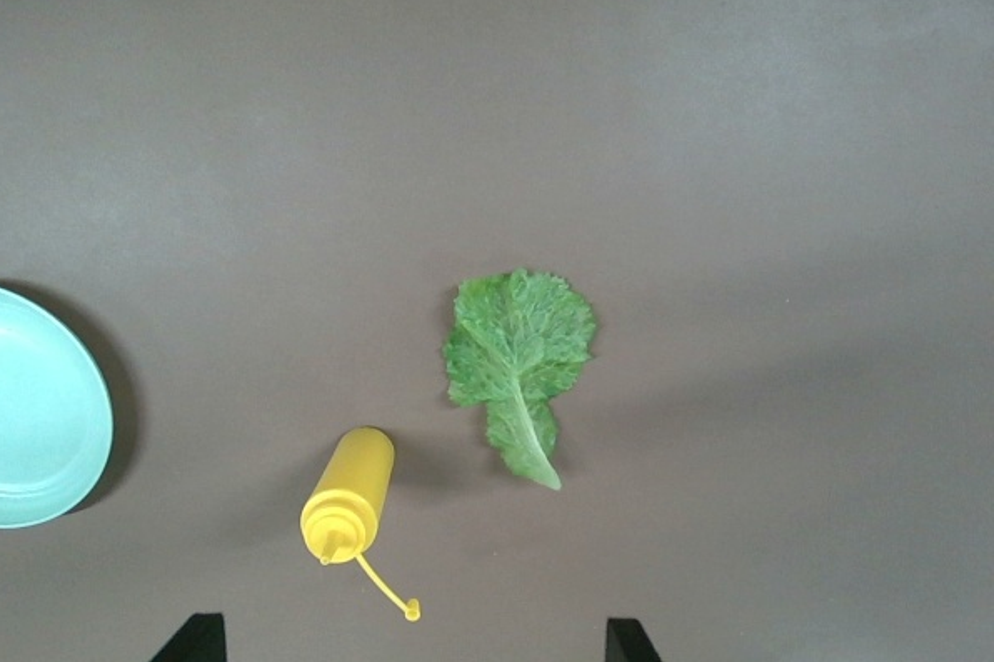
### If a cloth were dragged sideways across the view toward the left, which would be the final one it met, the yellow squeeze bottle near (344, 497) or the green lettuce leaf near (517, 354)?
The yellow squeeze bottle.

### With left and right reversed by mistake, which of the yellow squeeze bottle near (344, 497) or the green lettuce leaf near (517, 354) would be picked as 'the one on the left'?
The green lettuce leaf.

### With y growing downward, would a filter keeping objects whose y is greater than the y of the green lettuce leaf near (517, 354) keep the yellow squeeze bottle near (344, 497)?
Yes.

